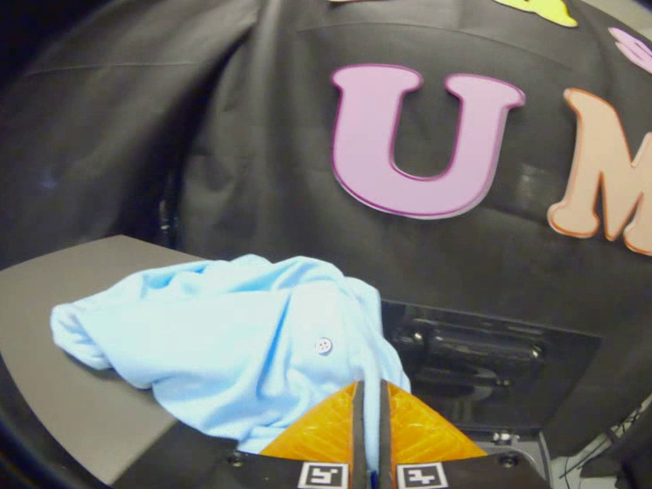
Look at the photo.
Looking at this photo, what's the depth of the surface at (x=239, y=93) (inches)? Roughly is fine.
Its depth is about 19 inches.
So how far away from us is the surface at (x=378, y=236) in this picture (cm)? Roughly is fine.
Around 47 centimeters.
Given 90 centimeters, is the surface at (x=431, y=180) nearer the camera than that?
Yes.
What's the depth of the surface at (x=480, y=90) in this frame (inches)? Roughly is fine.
Roughly 13 inches from the viewpoint.
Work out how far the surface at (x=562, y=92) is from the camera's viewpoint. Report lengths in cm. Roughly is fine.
Looks like 28 centimeters.
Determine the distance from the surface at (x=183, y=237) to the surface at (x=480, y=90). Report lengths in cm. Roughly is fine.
Around 63 centimeters, point to point.
